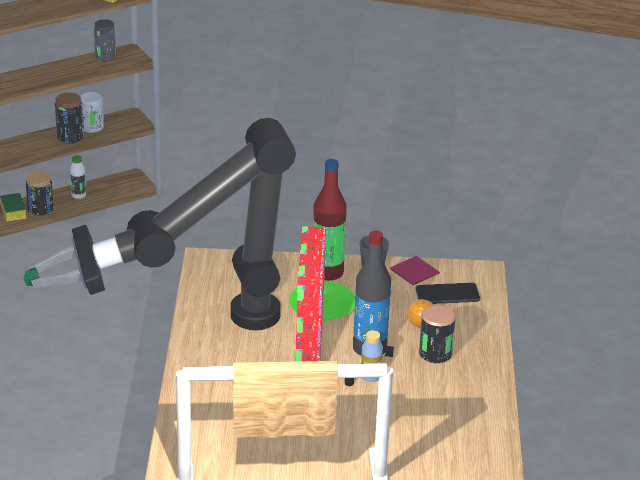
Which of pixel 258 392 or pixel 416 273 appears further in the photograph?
pixel 416 273

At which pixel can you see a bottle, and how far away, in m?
[372, 351], 3.803 m

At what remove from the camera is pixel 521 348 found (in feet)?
16.817

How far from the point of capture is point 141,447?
4.717 m

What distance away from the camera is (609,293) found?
5.366 metres

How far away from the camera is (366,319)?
152.12 inches

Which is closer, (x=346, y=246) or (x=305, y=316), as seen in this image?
(x=305, y=316)

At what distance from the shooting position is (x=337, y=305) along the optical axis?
160.29 inches

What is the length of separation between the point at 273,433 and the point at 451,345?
1.920 feet

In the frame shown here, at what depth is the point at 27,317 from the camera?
5.180 m

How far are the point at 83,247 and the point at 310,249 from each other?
0.484 metres

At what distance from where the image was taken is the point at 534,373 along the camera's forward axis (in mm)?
5030

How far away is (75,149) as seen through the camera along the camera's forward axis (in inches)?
216.47

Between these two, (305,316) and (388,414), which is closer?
(388,414)

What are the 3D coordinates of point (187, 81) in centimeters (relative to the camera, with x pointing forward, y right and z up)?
(638.4, -47.5, 56.9)

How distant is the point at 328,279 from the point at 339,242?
102 mm

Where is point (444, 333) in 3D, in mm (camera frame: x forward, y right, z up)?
(3860, 270, -203)

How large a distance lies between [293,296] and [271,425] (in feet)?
2.146
